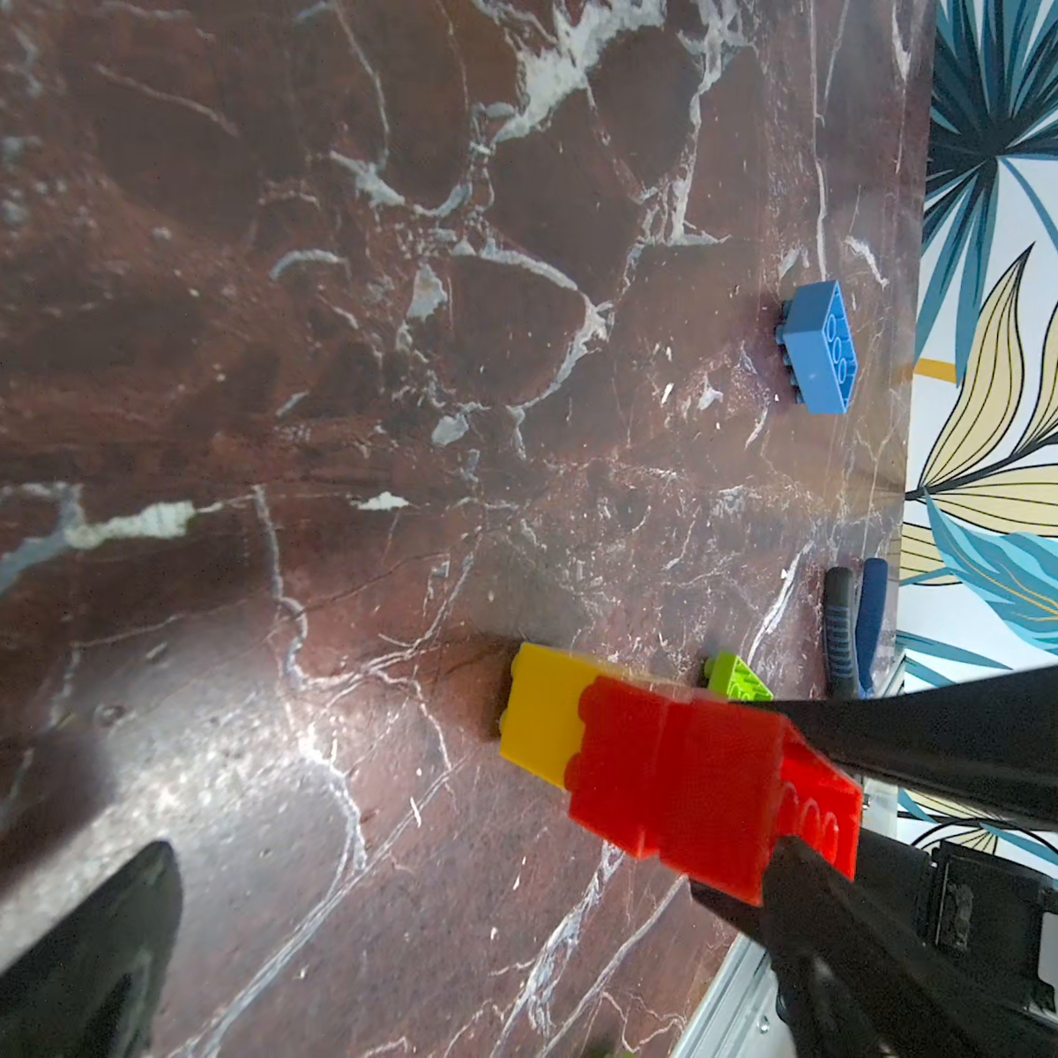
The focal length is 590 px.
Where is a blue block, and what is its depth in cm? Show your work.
Location: (811, 332)
Opposite edges: (802, 286), (831, 414)
Apparent span = √((831 - 802)² + (414 - 286)²) = 131 px
Actual span ≈ 6.9 cm
Distance = focal length × actual span / apparent span = 590 × 6.9 / 131 = 31.1 cm
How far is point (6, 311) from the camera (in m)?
0.091
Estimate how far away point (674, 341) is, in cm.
23.9
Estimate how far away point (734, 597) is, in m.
0.307
